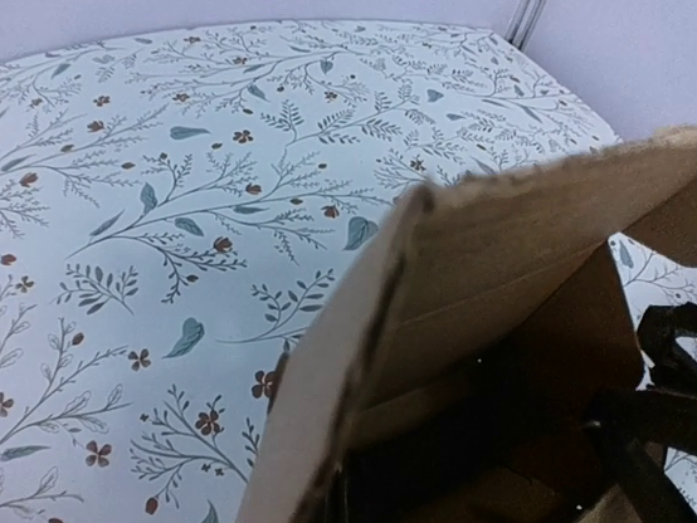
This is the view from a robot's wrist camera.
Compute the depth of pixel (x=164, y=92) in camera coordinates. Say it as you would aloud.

thirty-four centimetres

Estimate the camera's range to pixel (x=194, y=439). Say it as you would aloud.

eighteen centimetres

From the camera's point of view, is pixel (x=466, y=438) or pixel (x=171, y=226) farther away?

pixel (x=171, y=226)

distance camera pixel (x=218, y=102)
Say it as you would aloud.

thirty-four centimetres

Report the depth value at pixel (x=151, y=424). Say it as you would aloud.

eighteen centimetres

